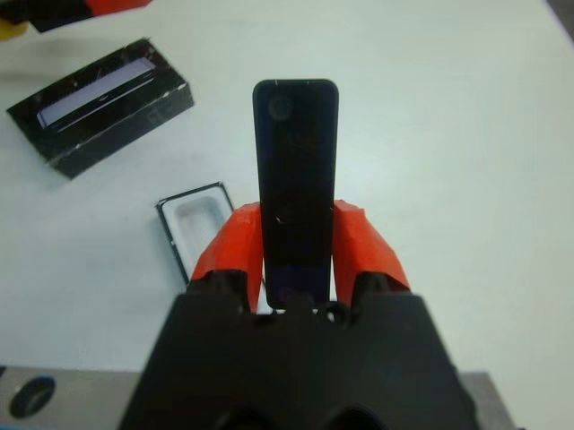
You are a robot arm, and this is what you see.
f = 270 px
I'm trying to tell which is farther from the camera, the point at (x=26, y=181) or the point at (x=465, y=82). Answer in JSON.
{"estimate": "point at (x=465, y=82)"}

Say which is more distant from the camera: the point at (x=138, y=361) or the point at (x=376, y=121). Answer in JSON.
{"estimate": "point at (x=376, y=121)"}

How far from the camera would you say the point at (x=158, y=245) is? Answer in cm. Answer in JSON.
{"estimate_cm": 19.2}

